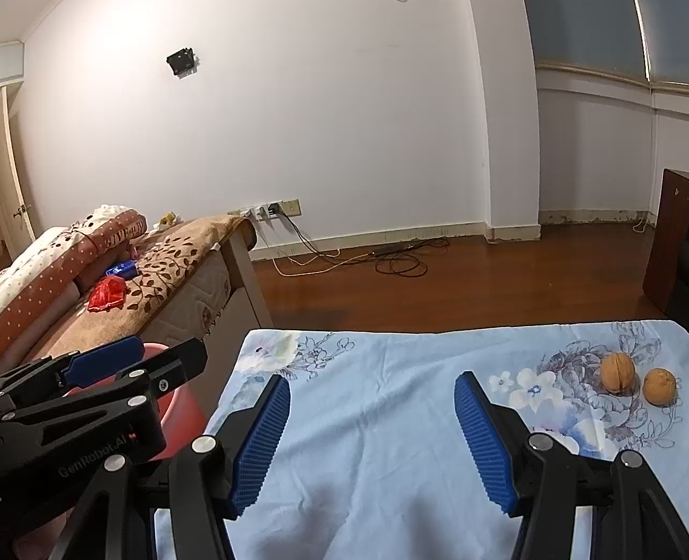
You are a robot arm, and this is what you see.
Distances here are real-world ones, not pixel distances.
Distance (the spot at (164, 356), the spot at (319, 141)): 1602 mm.
depth of the spot at (557, 50): 1162 mm.
camera depth of the spot at (164, 356): 130 mm.
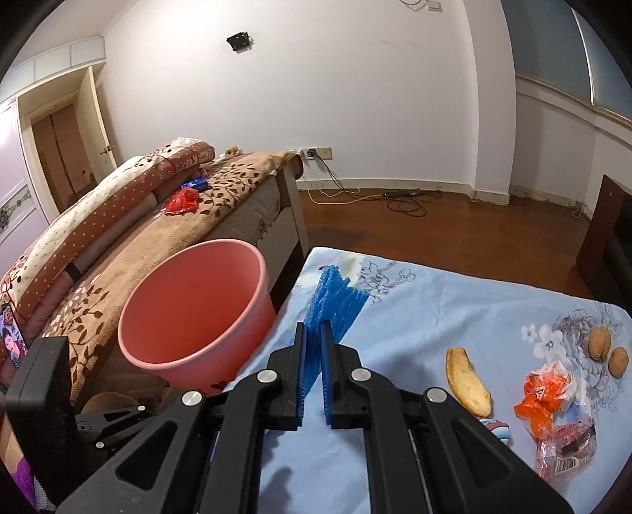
Distance (the spot at (249, 83), the spot at (464, 128)): 1484 mm.
depth of the spot at (380, 275): 279 mm.
camera depth of the spot at (464, 128): 1138 mm.
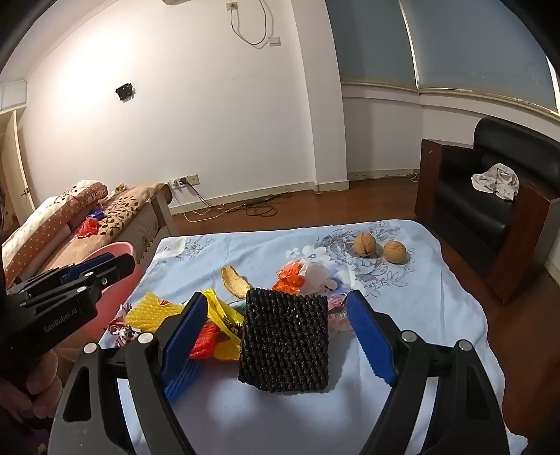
Distance (the spot at (400, 174), the spot at (437, 353)): 2366 mm.
depth of the spot at (437, 353): 60 mm.
camera depth of the spot at (322, 68): 1219 mm.
